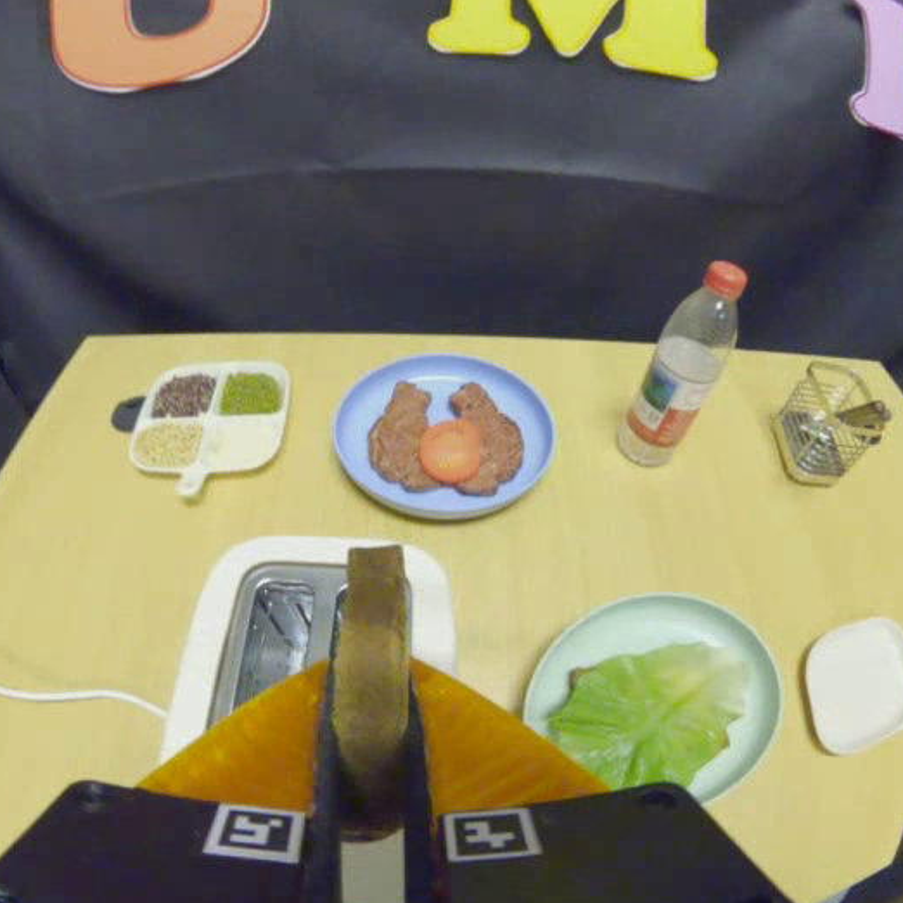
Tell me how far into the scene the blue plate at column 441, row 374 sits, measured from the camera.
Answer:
Its depth is about 57.9 cm.
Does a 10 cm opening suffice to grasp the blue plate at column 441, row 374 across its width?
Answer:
no
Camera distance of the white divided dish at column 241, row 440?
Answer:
Maybe 51.6 cm.
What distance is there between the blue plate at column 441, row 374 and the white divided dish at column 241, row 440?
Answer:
It's about 21.9 cm.
